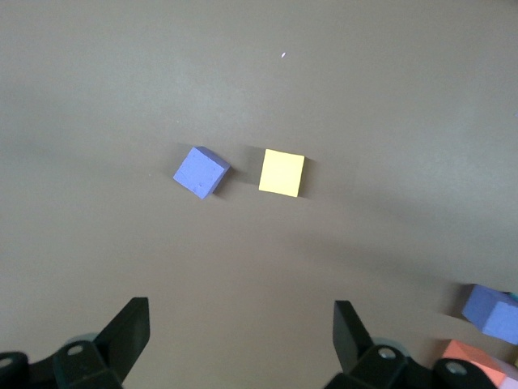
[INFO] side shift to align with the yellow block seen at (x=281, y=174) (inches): 1.6 to the right
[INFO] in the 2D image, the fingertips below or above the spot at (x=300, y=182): below
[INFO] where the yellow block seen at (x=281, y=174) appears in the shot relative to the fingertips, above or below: above
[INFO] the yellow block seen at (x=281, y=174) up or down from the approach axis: up
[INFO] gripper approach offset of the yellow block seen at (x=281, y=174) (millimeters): 323
